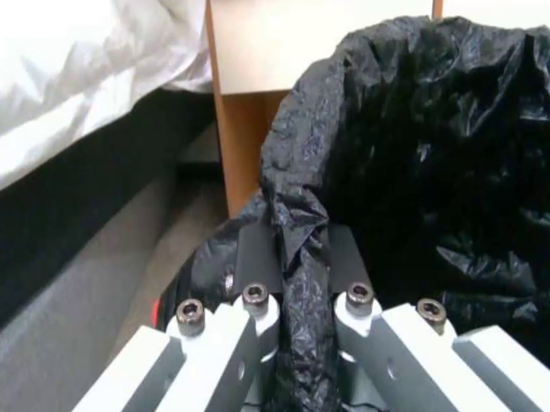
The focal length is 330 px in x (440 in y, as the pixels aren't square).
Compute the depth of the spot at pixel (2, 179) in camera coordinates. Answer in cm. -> 27.6cm
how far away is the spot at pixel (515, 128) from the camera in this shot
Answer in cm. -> 17.8cm
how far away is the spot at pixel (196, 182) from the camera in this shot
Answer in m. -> 1.041m
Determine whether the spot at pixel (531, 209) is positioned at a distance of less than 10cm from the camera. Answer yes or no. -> no
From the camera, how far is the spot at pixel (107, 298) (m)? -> 0.531m
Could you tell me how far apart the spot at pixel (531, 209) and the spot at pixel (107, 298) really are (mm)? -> 560mm
